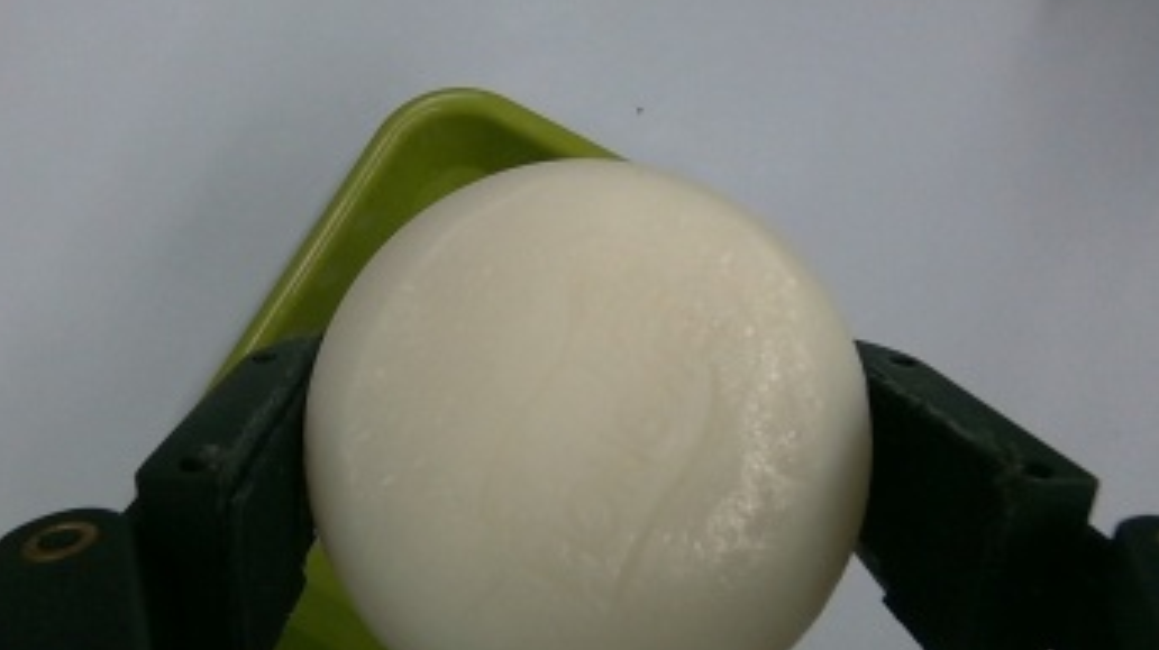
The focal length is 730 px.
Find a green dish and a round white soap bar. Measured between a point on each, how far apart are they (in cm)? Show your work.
Green dish: at (463, 133), depth ~ 17.2 cm
Round white soap bar: at (591, 422), depth ~ 7.5 cm
Gap across the image ~ 6.0 cm
Depth gap = 17.2 - 7.5 = 9.7 cm
Distance = sqrt(gap across the image**2 + depth gap**2) = sqrt(6.0**2 + 9.7**2) = 11.4 cm
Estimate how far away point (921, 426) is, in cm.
7.7
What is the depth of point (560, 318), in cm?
7.7
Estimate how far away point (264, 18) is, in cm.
21.3
